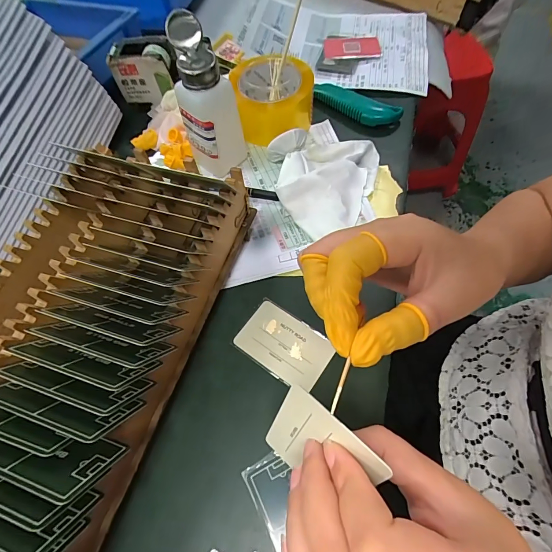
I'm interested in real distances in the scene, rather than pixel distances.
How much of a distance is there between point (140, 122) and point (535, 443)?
584mm

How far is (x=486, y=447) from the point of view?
12.68 inches

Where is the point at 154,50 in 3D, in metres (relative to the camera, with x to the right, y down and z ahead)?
(-0.156, -0.290, 0.426)

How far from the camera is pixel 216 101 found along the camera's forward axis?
348mm

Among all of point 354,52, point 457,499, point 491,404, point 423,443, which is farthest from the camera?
point 354,52

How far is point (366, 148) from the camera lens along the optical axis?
41.3cm

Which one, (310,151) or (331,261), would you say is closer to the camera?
(331,261)

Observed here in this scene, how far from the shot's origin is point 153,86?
0.446 m

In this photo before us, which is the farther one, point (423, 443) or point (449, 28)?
point (449, 28)

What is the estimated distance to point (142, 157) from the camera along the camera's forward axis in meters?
0.343

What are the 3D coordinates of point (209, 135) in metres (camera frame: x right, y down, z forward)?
(-0.073, -0.154, 0.364)

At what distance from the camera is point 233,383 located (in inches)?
11.78

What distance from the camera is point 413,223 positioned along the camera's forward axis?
0.175 meters

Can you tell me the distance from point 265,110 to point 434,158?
3.461 feet

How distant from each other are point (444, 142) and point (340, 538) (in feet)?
4.684

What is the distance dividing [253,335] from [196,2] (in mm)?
642

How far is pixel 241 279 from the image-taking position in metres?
0.347

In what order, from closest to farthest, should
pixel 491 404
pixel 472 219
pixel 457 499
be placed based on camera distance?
pixel 457 499 < pixel 491 404 < pixel 472 219

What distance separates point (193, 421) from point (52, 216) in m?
0.233

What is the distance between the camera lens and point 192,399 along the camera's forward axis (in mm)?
295

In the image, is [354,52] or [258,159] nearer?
[258,159]

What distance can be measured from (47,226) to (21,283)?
0.058 metres

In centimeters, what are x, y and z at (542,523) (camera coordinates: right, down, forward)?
(22.3, 20.6, 27.7)
